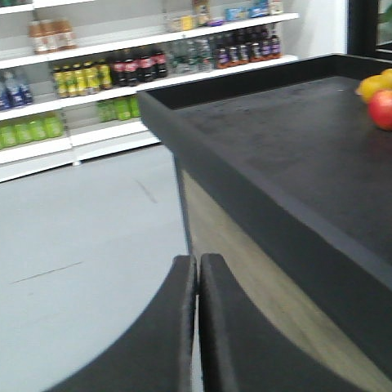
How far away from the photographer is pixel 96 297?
1.551m

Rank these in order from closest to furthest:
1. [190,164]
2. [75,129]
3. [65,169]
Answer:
[190,164] → [65,169] → [75,129]

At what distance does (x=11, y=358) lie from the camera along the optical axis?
1.339m

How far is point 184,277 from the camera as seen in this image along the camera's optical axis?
0.329 ft

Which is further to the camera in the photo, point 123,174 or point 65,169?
point 65,169

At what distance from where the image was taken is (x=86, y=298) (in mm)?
1552

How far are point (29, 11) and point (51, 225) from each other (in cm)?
153.1

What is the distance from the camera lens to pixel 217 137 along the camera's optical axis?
0.977 metres

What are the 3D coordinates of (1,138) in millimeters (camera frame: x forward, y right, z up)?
(2714, -1298, 387)

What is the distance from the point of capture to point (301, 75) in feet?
4.450

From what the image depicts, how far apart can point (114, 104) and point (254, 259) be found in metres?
2.363

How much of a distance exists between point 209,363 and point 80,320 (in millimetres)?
1477

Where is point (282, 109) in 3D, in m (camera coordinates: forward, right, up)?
(1.121, 0.242, 0.240)

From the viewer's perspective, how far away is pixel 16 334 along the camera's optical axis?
1.436 m

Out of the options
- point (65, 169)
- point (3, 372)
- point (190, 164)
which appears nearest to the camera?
point (190, 164)

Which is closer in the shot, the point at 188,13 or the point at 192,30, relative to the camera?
the point at 192,30

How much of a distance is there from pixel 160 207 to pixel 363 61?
3.966ft

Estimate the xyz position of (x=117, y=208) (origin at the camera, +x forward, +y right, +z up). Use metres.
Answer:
(2.158, -0.421, -0.068)

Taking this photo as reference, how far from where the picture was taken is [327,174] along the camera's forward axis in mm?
744

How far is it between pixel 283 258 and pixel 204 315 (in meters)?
0.484

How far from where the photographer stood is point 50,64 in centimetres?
278.7

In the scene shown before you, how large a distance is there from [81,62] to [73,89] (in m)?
0.230
